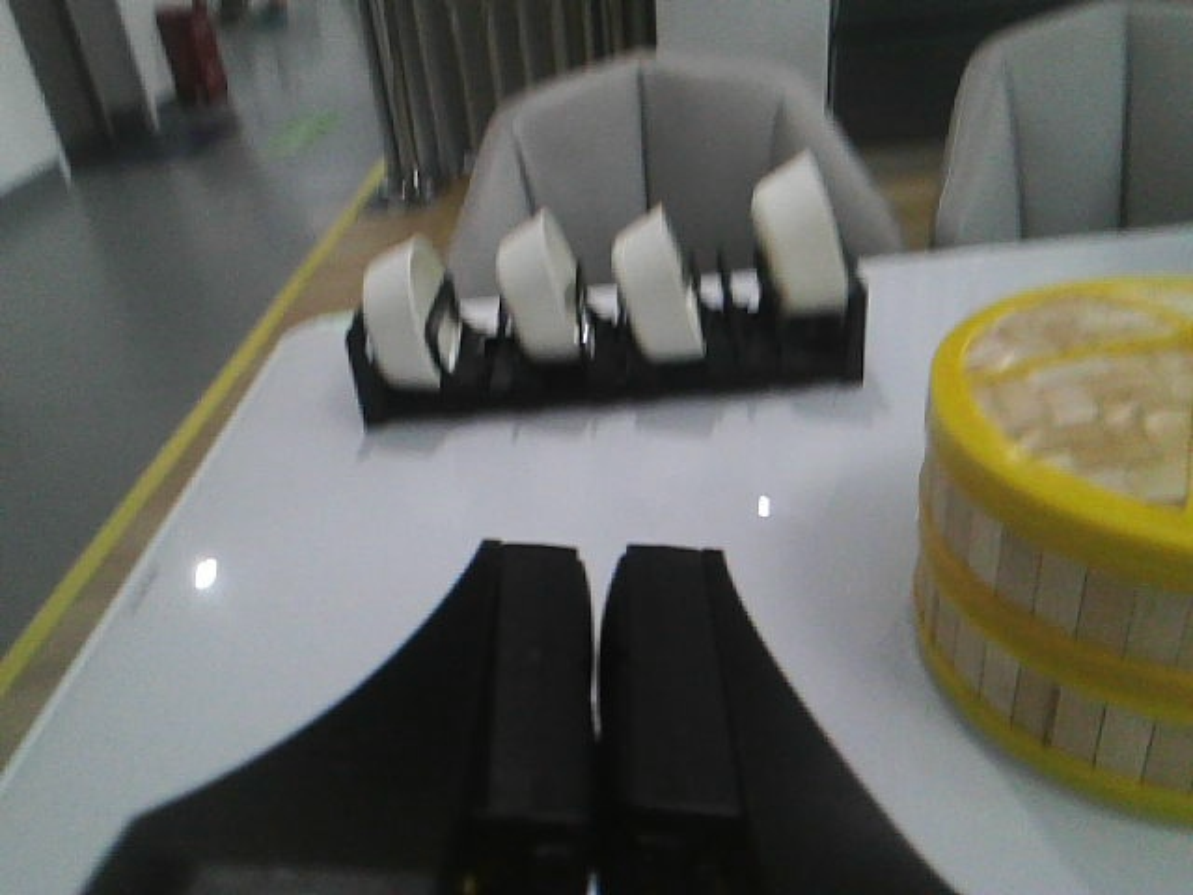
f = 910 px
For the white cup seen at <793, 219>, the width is 5.5 centimetres.
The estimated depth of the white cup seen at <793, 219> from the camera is 68.1 centimetres.
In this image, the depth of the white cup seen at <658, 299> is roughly 68.8 centimetres.
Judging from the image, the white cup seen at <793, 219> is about 11.7 centimetres long.
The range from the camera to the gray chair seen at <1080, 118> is 101.9 centimetres.
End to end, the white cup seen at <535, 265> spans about 11.4 centimetres.
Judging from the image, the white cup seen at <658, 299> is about 11.4 centimetres long.
